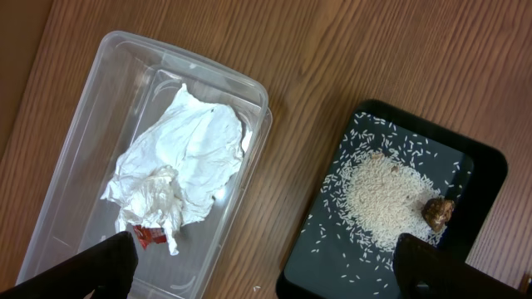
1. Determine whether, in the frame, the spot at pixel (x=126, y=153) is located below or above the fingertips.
Above.
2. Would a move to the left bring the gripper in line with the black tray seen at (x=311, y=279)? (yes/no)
No.
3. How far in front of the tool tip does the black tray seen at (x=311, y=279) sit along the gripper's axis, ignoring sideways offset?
186 mm.
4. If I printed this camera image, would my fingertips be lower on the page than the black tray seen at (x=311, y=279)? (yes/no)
No.
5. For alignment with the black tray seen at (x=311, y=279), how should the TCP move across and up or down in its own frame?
Right by 63 mm, down by 241 mm.
